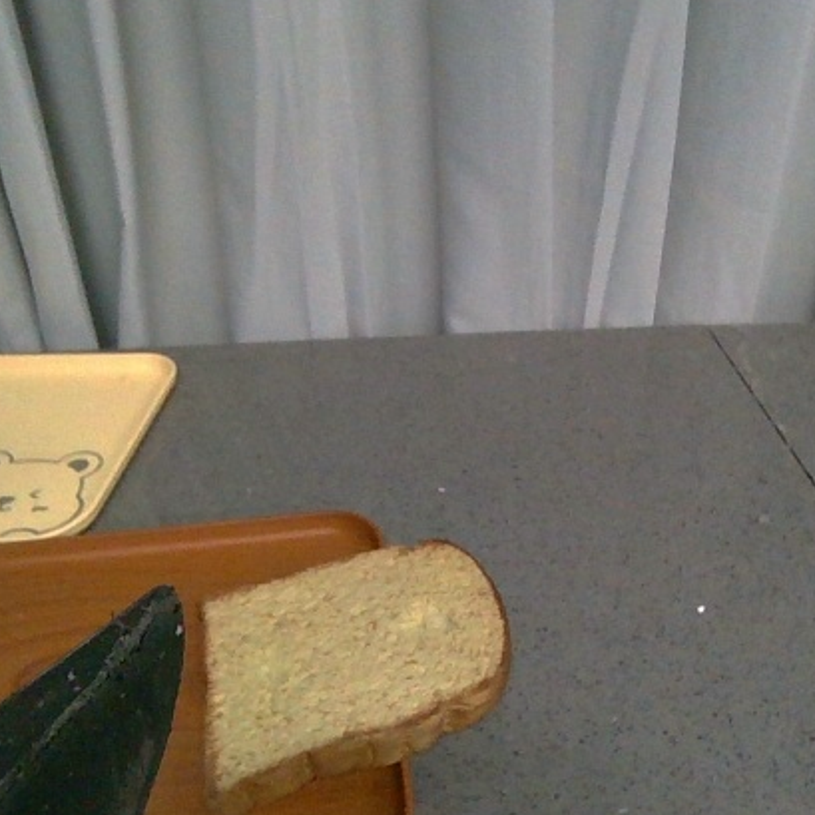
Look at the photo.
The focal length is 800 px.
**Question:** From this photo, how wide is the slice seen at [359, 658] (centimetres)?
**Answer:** About 13.9 centimetres across.

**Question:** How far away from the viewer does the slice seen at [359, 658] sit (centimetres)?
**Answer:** About 36.1 centimetres from the camera.

